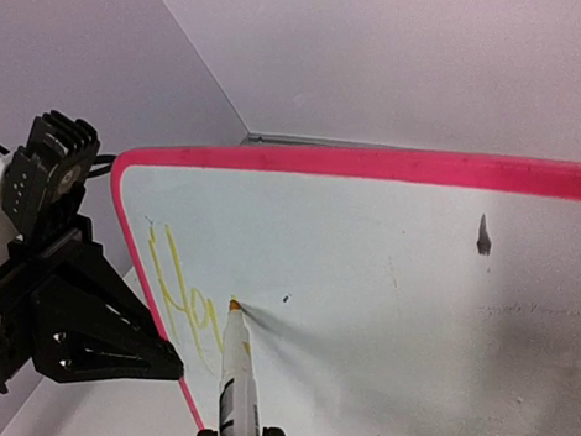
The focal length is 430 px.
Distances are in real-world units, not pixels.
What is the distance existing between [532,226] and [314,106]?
22.59 inches

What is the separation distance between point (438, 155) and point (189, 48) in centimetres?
67.4

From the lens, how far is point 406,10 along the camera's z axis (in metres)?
0.42

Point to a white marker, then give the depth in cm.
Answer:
(236, 371), 11.2 cm

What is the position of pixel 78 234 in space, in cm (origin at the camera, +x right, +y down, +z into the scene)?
(-12.3, 0.9, 22.7)

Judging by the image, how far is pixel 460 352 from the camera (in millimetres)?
90

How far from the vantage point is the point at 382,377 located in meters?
0.11

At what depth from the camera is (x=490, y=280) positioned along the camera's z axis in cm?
7.9

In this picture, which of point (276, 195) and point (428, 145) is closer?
point (276, 195)

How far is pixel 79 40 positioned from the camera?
0.52 metres

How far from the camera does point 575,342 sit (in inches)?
2.75

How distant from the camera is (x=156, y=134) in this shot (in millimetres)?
647

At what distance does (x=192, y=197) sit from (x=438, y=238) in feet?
0.26

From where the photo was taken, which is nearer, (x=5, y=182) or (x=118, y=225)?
(x=5, y=182)

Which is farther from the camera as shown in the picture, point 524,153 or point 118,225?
point 118,225

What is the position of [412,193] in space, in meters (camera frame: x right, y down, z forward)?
(0.024, -0.005, 0.083)

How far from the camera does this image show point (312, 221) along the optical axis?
10.4cm
